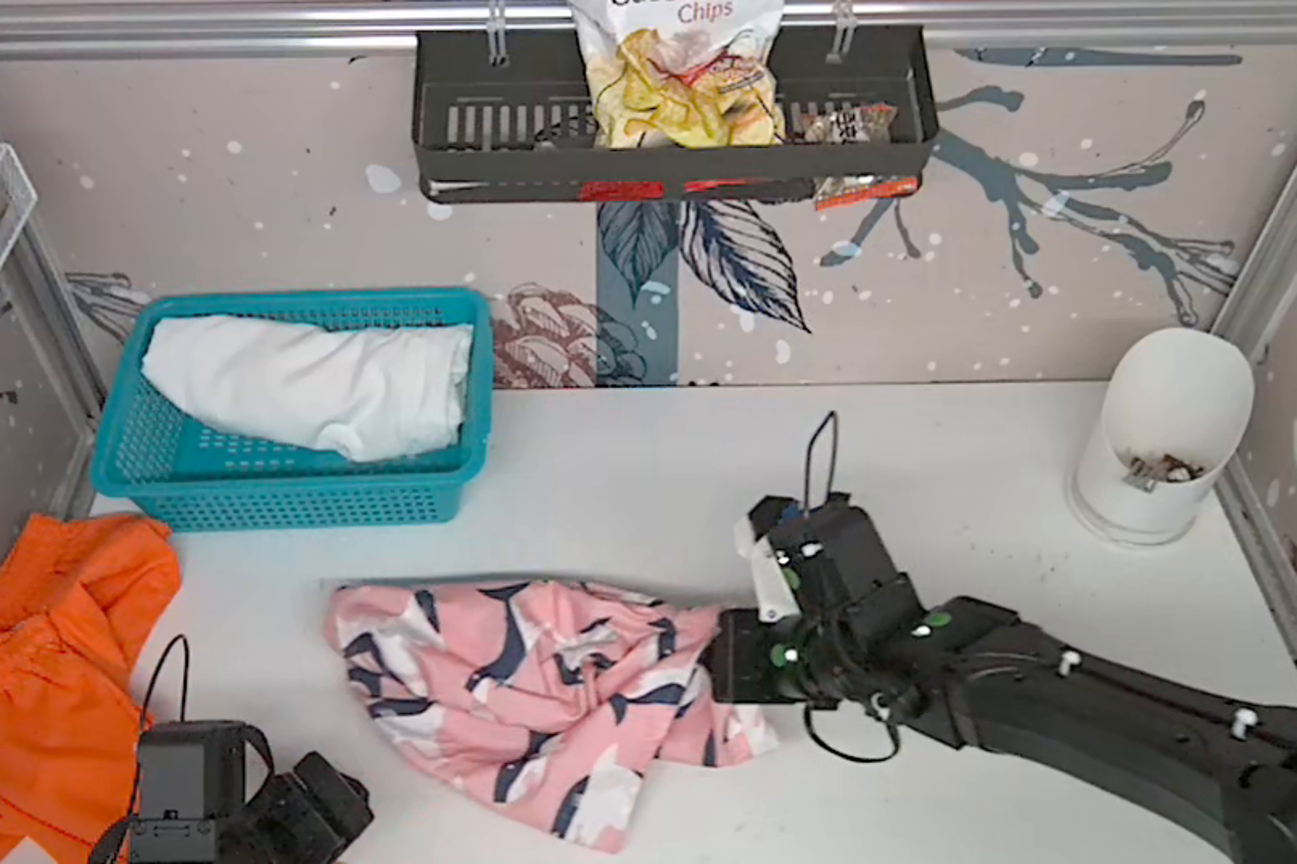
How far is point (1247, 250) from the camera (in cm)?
115.4
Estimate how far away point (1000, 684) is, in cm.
61.8
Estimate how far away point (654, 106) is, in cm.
88.1
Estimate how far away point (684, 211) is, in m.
1.15
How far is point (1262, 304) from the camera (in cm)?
115.8
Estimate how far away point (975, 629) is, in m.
0.67
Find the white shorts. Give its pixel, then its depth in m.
(378, 393), 1.151 m
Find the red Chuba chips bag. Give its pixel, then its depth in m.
(681, 41), 0.862 m
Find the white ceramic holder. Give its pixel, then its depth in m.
(1177, 411), 1.051 m
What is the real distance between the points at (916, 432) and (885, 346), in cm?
9.6
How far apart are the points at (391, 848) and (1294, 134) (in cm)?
102.0
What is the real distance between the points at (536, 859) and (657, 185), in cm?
53.3
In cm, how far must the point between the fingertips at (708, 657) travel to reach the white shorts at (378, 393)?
44.4
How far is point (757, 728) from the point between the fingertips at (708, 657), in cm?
6.6
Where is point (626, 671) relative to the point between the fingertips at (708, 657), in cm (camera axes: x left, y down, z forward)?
6.4, 1.3, 1.0
